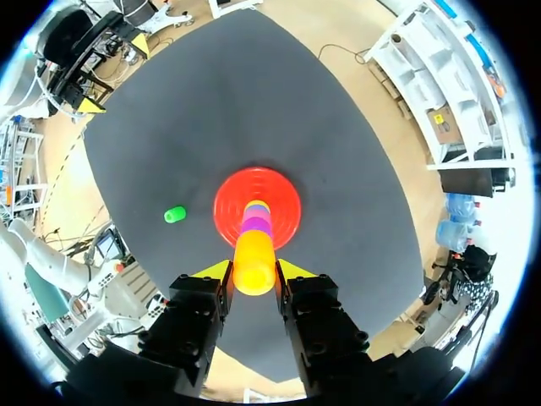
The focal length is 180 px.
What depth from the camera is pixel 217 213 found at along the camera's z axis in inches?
13.36

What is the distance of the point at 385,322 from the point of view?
1.305 feet

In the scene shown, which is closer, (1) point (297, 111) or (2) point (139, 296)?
(1) point (297, 111)

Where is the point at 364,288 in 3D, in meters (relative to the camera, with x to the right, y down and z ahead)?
(0.283, 0.245, 0.379)

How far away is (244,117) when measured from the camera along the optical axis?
1.125 ft

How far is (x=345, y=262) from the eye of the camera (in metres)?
0.371

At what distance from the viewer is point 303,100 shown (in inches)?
13.34

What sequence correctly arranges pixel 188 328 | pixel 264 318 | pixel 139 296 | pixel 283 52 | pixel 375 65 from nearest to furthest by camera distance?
pixel 188 328 < pixel 283 52 < pixel 264 318 < pixel 139 296 < pixel 375 65

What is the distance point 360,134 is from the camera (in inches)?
13.55

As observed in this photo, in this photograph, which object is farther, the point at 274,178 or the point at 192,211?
the point at 192,211

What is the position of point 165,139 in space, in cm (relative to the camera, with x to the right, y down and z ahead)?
(-21.3, -12.9, 34.6)

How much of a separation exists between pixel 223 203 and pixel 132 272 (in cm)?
51.6

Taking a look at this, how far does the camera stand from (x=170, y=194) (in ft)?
1.169

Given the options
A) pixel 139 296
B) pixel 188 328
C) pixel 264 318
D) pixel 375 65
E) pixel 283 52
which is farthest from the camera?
pixel 375 65

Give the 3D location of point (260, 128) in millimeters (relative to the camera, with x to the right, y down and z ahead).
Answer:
(1, -141, 345)

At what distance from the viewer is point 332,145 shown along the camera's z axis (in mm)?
348

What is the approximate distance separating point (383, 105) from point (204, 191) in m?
1.403

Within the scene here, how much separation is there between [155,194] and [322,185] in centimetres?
36.5

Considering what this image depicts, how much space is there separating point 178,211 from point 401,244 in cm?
56.3

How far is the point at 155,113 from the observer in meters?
0.339

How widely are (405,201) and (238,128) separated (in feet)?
1.484

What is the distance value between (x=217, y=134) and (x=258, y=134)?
0.084 meters

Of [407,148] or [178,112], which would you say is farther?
[407,148]
